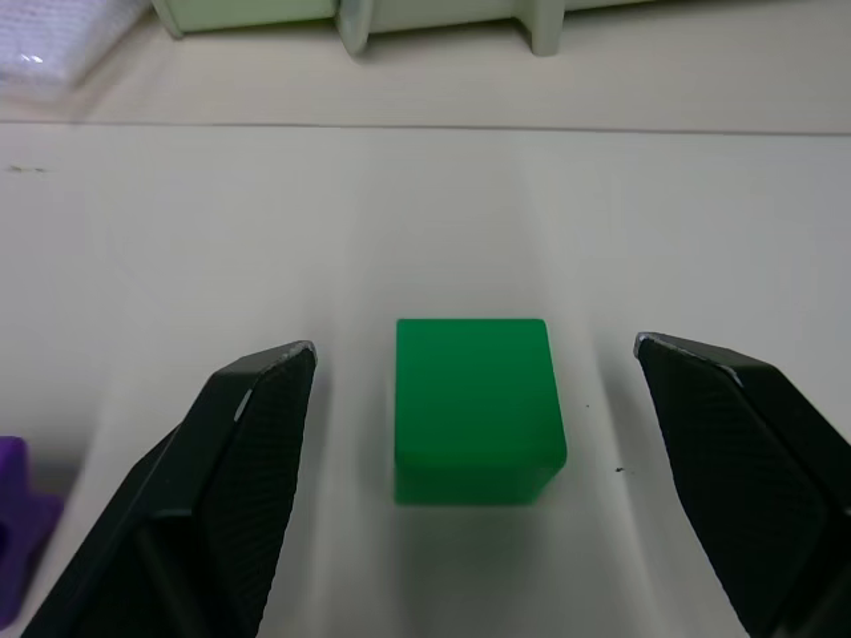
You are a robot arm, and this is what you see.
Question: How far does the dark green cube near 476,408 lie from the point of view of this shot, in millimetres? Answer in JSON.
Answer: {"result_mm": 86}

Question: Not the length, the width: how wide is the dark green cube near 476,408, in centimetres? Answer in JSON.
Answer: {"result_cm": 2.7}

